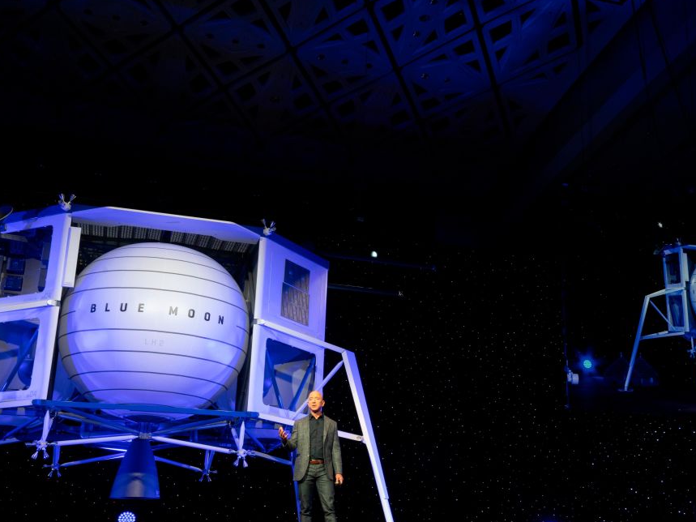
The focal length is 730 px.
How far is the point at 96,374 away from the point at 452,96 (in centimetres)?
698

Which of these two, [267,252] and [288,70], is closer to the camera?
[267,252]

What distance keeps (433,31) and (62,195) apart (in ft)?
17.7

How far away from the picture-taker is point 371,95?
11.2 m

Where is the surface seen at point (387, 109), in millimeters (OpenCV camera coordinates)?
(629, -2401, 11535)

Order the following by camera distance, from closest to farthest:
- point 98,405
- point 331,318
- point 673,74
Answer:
point 98,405
point 673,74
point 331,318

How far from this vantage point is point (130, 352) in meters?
6.36

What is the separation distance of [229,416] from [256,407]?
361mm

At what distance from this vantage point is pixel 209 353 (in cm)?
664

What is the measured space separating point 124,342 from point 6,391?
1786 millimetres

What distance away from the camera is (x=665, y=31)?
9.01m

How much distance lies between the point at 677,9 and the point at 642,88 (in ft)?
3.87

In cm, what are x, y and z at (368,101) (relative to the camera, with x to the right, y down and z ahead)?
(32, -248, 1138)

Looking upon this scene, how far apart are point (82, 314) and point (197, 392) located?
124 centimetres

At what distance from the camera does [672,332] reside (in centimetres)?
908

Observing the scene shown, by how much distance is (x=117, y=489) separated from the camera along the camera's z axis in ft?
24.0

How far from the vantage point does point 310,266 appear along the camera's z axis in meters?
8.65

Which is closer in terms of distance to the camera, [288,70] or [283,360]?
[283,360]

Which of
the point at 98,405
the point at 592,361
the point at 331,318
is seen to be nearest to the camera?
the point at 98,405

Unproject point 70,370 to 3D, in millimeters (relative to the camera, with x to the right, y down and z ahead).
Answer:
(-2536, 1004, 6831)

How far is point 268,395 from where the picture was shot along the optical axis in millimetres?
7956

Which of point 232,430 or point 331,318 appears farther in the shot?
point 331,318

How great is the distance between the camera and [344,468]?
1230 cm
